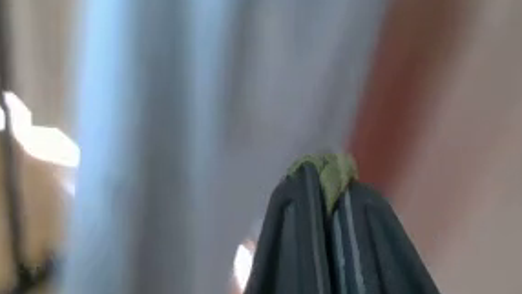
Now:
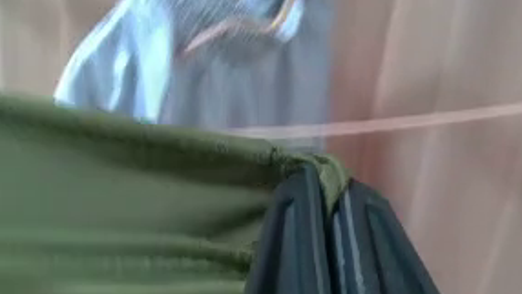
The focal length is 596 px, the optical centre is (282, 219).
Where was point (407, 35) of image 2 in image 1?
out of view
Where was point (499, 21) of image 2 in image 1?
out of view
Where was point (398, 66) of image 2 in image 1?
out of view
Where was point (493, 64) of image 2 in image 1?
out of view
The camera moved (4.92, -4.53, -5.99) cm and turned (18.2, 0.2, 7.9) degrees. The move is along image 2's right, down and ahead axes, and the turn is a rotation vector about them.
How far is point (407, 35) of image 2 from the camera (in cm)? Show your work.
Match in image 1: out of view, so can't triangulate
Depth ≈ 67.2 cm
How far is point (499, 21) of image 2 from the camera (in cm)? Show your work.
Match in image 1: out of view, so can't triangulate
Depth ≈ 63.4 cm
